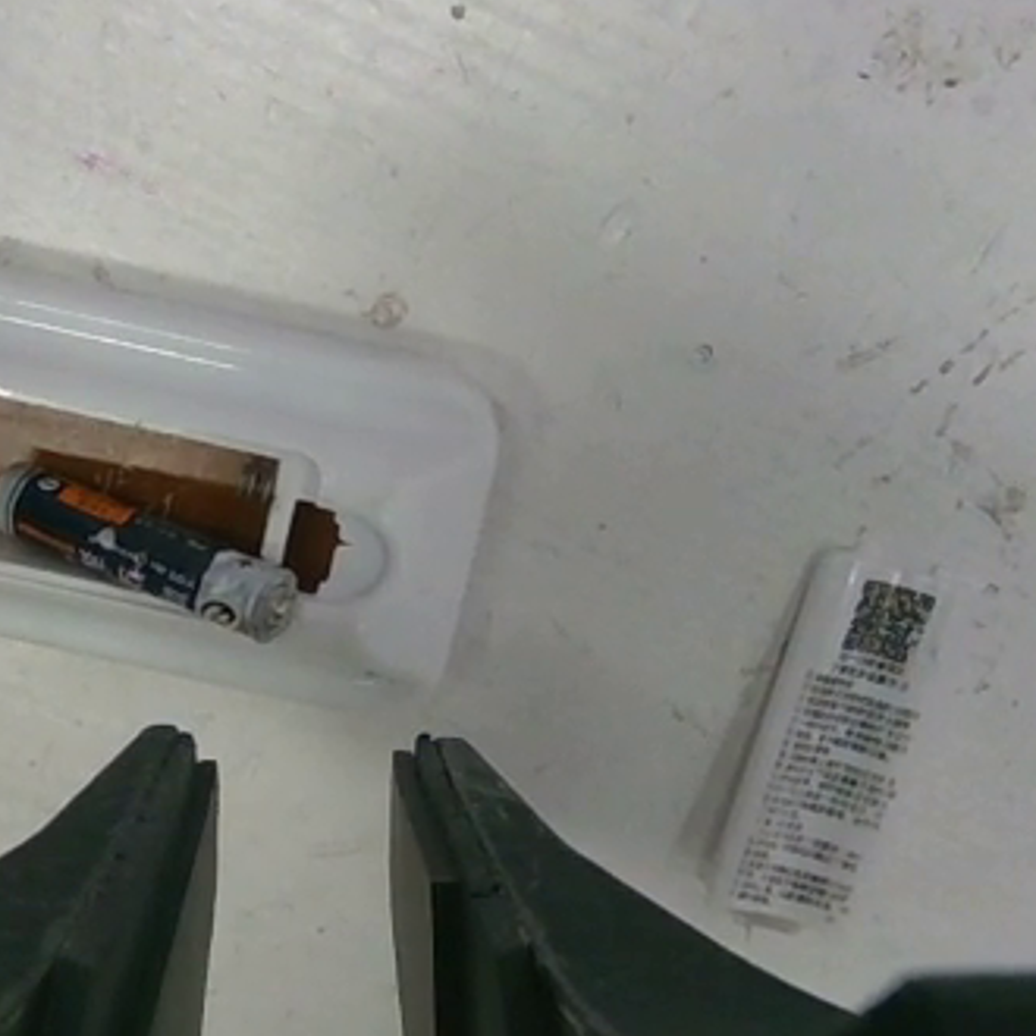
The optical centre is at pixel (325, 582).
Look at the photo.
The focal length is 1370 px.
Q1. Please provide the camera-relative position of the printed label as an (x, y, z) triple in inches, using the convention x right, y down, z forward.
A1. (2.9, 0.9, 7.8)

